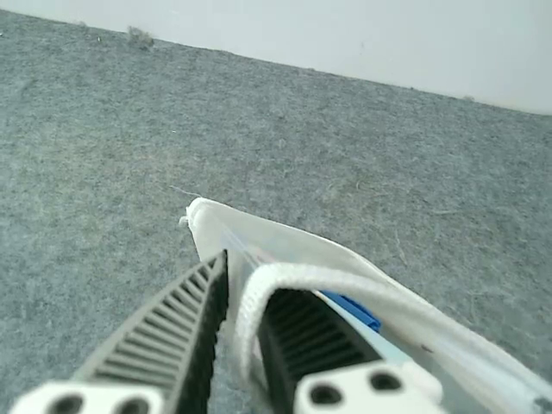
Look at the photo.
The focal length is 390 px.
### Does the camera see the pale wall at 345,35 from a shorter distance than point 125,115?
No

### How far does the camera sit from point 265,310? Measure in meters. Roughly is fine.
0.10m

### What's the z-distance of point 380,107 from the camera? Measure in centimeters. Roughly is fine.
40cm

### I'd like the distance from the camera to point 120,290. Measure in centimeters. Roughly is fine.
28cm

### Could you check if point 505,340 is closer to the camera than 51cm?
Yes

